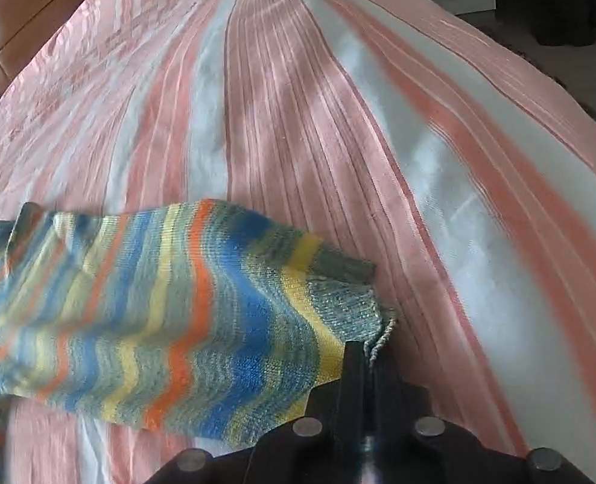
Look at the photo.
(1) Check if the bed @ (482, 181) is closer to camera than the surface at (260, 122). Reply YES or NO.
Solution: YES
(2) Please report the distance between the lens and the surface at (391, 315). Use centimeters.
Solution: 11.8 cm
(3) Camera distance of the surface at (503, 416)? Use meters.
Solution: 0.088 m
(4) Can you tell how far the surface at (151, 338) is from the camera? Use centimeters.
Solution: 15.3 cm
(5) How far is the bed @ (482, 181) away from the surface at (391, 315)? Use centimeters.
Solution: 7.3 cm
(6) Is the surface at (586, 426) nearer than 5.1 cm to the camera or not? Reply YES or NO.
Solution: NO
